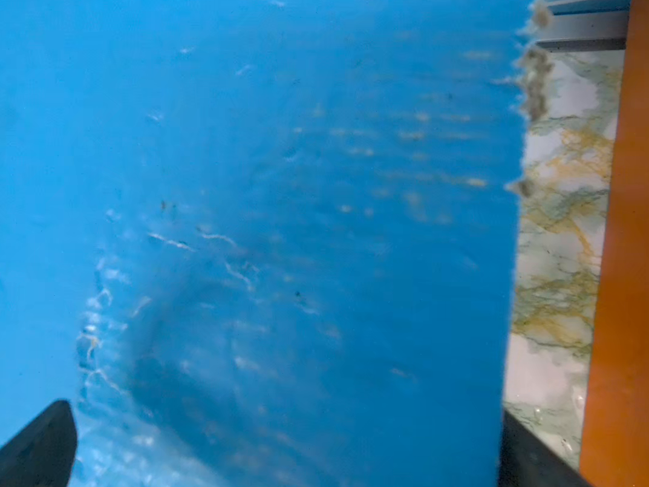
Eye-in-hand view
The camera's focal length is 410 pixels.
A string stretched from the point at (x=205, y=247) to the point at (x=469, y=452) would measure 7 cm.
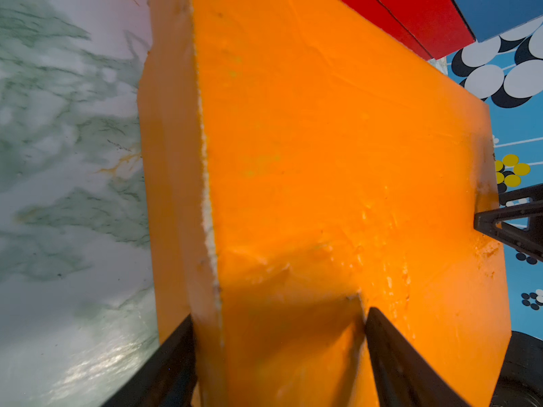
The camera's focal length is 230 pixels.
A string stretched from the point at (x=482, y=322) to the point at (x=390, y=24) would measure 27 cm.
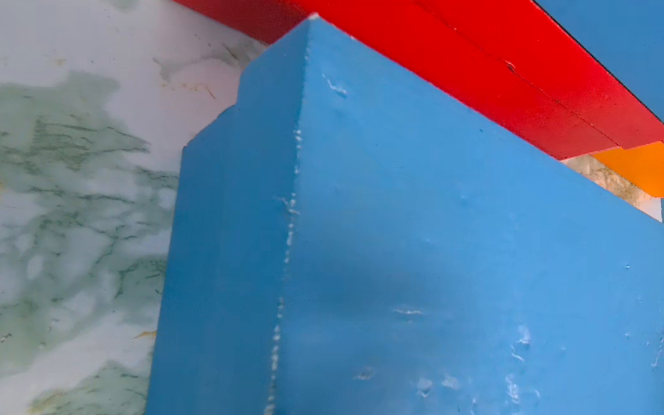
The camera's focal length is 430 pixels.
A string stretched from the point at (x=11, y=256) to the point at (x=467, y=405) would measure 17 cm.
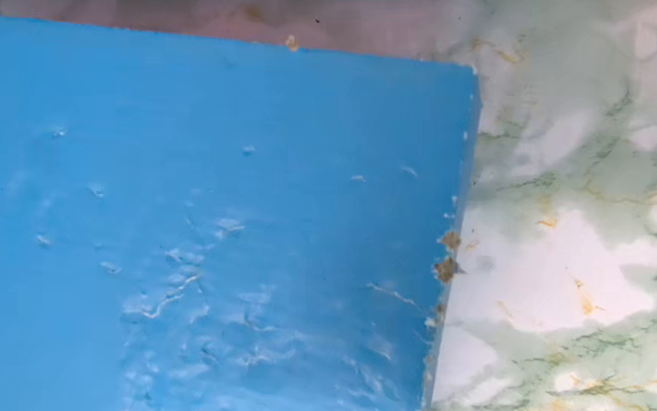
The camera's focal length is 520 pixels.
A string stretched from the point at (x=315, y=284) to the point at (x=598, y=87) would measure 18 cm.
